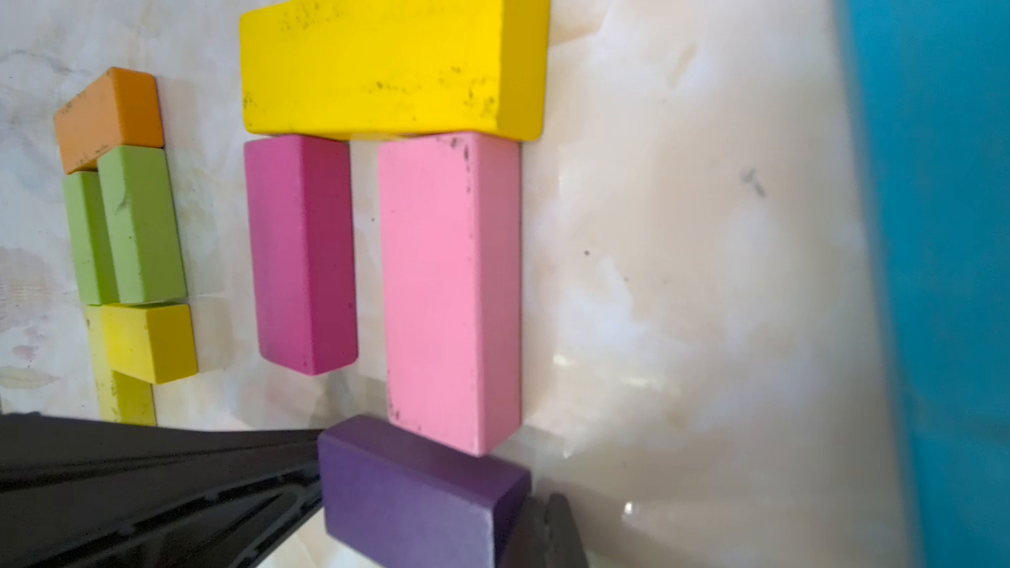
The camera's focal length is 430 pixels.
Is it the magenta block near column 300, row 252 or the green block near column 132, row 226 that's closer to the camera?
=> the magenta block
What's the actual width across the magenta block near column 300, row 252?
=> 1.2 inches
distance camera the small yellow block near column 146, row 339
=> 7.0 inches
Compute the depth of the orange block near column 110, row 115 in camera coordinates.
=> 6.9 inches
